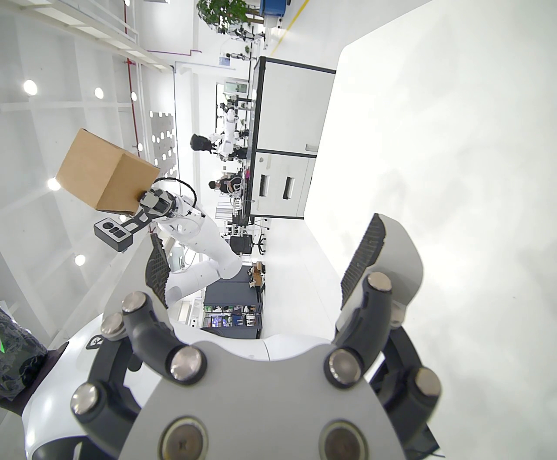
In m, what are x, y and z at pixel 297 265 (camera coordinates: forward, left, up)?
(2.889, -0.327, -0.657)

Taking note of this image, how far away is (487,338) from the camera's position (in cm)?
22.1

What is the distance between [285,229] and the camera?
3698 millimetres

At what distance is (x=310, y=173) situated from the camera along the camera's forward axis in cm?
109.5

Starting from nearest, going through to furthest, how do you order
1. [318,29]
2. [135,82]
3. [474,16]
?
[474,16]
[318,29]
[135,82]

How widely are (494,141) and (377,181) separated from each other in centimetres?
22.3

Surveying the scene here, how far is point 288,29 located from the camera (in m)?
3.655

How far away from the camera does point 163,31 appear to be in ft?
19.016

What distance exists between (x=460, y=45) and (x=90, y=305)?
7.579 m

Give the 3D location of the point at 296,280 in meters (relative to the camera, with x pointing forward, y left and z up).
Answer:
(2.854, -0.312, -0.867)

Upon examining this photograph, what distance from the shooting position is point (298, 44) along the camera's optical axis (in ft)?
9.981

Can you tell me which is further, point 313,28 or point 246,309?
point 246,309

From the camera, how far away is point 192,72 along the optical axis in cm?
621.4

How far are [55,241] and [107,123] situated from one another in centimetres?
320.9

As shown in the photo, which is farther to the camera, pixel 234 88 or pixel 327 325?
pixel 234 88

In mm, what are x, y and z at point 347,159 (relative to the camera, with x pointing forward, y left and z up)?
(577, -205, 163)

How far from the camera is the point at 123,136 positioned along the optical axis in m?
5.843

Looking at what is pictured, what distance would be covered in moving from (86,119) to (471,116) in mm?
6878

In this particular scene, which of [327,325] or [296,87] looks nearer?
[296,87]

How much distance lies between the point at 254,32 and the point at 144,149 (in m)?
4.692

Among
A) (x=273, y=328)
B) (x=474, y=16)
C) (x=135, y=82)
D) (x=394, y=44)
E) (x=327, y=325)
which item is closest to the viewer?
(x=474, y=16)

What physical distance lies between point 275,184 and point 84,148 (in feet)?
2.880

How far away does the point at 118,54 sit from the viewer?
536.1 centimetres
